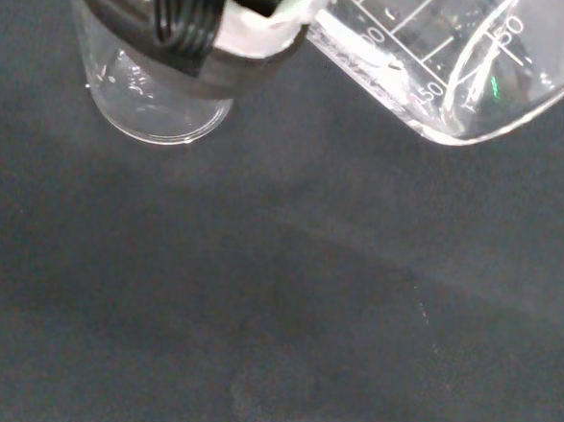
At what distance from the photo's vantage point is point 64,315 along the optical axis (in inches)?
8.82

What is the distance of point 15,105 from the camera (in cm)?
24.7

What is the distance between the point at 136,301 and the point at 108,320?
1.3 centimetres

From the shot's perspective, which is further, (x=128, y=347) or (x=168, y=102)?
(x=168, y=102)

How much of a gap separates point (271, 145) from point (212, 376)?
104 mm

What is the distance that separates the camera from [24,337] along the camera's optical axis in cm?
21.9

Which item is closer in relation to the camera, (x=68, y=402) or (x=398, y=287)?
(x=68, y=402)

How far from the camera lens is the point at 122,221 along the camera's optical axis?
0.24 metres

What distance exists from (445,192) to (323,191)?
61 mm

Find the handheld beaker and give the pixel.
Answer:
(445,53)

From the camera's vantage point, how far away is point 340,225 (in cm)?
26.1

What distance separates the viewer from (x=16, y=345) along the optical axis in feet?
0.71

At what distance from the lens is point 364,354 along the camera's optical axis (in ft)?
0.80

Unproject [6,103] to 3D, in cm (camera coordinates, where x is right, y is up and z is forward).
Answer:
(-11.4, 4.5, 24.7)

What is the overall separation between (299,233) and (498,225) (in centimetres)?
9.8

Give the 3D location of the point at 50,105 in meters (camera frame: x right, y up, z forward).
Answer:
(-0.097, 0.045, 0.250)

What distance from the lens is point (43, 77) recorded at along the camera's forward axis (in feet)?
0.83

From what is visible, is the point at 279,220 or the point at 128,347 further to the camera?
the point at 279,220
